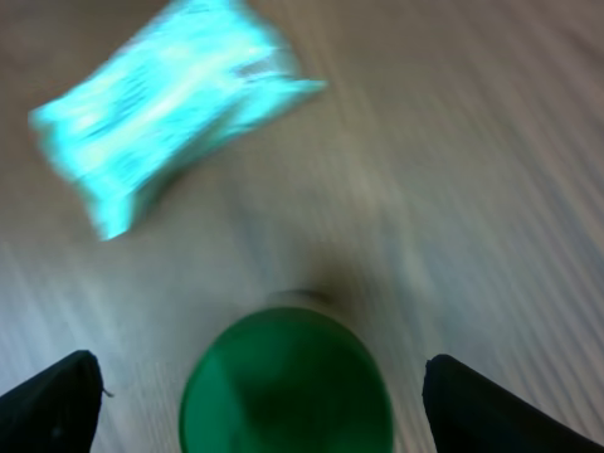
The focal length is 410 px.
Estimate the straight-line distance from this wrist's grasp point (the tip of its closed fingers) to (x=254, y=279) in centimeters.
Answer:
11.7

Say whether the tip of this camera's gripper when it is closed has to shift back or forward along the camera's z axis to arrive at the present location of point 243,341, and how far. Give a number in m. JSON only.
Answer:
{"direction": "forward", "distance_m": 0.029}

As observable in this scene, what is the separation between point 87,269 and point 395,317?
166 millimetres

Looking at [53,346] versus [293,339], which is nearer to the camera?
[293,339]

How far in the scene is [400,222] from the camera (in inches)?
8.22

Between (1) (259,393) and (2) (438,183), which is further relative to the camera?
(2) (438,183)

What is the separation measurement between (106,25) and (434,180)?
0.667ft

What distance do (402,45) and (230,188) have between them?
0.380 ft

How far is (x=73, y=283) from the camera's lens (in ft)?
0.706

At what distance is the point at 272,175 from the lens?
8.43 inches

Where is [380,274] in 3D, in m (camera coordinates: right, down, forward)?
(0.038, 0.024, 0.207)

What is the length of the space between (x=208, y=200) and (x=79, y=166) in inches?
2.57

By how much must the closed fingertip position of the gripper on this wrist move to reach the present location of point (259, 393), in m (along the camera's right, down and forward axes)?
(-0.003, 0.013, 0.021)

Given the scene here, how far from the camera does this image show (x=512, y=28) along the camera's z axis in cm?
21.3

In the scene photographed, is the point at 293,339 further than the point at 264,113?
No

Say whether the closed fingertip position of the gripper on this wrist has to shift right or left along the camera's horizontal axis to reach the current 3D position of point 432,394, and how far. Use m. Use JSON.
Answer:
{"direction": "right", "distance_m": 0.038}

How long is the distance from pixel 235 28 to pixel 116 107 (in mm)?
71

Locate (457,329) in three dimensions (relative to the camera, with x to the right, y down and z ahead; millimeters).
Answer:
(74, 49, 203)

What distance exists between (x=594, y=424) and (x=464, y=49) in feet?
0.615

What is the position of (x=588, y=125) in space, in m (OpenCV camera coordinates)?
(0.137, -0.049, 0.208)

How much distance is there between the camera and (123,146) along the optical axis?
0.624 feet

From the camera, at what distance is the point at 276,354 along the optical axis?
121 mm

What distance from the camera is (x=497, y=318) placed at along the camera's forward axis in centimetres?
20.3

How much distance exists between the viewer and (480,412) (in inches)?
2.94

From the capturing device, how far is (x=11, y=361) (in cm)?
21.3
